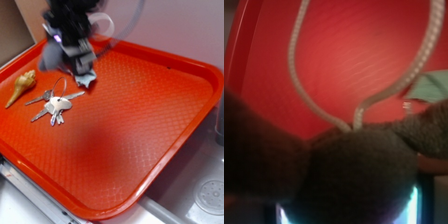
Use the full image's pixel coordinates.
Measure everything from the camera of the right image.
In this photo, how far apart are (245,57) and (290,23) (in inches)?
2.43

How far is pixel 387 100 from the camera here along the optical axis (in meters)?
0.18

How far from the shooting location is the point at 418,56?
168 millimetres

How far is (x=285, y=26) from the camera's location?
163 millimetres

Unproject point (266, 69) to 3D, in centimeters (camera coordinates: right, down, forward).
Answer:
(-7.8, -4.8, 17.1)

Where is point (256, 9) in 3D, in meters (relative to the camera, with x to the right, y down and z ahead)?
(-0.085, -0.110, 0.157)

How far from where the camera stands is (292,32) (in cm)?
16.5

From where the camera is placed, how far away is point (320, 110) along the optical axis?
179mm

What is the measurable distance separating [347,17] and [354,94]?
8.4cm

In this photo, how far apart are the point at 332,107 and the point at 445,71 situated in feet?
0.42

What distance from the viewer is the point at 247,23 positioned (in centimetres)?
15.6

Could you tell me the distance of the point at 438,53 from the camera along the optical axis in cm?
16.6

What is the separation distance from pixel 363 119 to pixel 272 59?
12.3cm

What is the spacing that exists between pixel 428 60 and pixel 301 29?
0.15m

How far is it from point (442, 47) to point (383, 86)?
0.08 m

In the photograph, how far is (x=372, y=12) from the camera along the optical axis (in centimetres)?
16.1

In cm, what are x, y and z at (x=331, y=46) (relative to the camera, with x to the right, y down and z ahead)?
(-0.6, -7.1, 16.7)

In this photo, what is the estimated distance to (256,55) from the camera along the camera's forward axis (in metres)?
0.17
